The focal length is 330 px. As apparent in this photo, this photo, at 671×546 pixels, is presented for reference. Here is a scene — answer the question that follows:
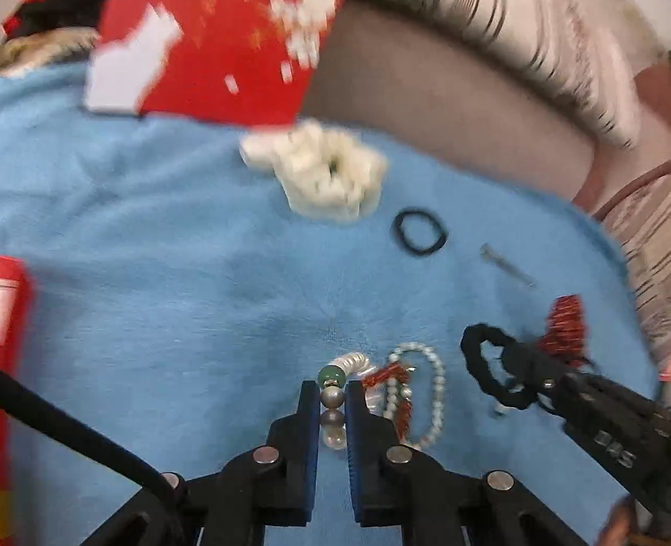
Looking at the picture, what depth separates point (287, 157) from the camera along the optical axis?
23.3 centimetres

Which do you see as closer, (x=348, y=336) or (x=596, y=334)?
(x=348, y=336)

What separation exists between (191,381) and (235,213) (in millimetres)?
124

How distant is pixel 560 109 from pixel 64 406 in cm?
67.7

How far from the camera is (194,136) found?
10.49 inches

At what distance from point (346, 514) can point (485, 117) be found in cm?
49.5

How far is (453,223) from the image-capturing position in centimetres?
32.2

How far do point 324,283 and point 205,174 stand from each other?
13.3 cm

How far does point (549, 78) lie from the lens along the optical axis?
1.058 feet

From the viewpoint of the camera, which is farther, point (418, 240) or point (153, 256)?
point (418, 240)

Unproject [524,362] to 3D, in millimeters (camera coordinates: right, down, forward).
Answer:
(99, 44, 145)

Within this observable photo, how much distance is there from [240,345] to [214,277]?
0.151ft

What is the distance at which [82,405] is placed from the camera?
0.121m

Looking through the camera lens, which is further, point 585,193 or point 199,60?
point 585,193

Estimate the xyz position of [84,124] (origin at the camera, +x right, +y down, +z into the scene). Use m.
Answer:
(-0.251, -0.159, 0.231)

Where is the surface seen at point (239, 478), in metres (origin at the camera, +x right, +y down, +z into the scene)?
(-0.023, 0.048, 0.063)

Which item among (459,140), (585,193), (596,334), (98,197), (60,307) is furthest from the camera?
(585,193)

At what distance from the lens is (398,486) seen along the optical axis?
66 millimetres

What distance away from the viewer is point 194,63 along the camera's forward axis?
0.245 meters

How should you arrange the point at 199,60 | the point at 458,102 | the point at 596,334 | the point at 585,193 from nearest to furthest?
1. the point at 199,60
2. the point at 596,334
3. the point at 458,102
4. the point at 585,193

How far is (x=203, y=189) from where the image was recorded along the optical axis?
0.230 metres

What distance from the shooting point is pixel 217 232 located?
0.210 metres

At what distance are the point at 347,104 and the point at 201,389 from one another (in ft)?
1.226
